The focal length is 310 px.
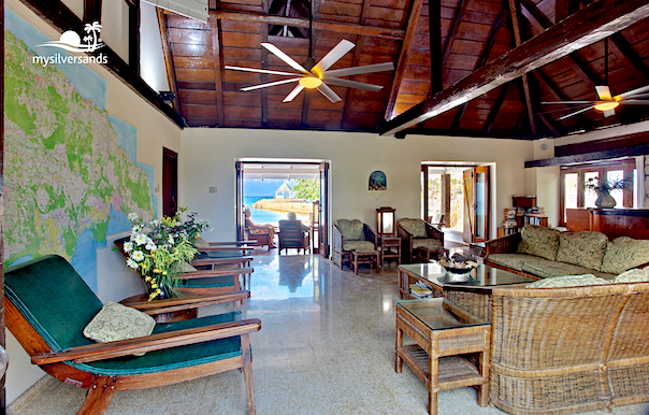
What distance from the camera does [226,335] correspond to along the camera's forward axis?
178cm

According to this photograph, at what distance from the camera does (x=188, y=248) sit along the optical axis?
2.80 meters

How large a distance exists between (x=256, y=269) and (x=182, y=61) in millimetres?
3914

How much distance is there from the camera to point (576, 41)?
2469 millimetres

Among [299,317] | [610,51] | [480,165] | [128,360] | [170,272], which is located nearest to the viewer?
[128,360]

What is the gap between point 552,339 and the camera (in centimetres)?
183

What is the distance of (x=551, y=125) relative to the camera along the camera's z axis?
705 cm

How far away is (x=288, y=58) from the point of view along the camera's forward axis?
307 cm

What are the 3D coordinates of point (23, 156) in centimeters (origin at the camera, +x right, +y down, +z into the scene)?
(-191, -32, 195)

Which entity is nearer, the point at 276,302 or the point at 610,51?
the point at 276,302

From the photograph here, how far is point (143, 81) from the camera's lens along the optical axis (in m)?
3.85

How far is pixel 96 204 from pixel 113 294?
0.98 metres

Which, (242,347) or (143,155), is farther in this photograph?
(143,155)

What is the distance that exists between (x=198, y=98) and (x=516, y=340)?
19.9ft

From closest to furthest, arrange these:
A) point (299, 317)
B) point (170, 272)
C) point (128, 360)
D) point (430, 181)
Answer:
point (128, 360)
point (170, 272)
point (299, 317)
point (430, 181)

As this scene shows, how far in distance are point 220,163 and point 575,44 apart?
5606 mm

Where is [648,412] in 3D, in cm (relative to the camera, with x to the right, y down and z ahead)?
(197, 125, 188)

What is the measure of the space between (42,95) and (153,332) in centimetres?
179

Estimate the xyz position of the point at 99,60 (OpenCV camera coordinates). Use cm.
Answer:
(-206, -135, 283)

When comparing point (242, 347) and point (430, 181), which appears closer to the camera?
point (242, 347)

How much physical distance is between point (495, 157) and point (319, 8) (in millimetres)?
5178

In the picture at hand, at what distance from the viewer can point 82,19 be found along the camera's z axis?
269 cm

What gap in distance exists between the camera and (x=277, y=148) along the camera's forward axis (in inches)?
254
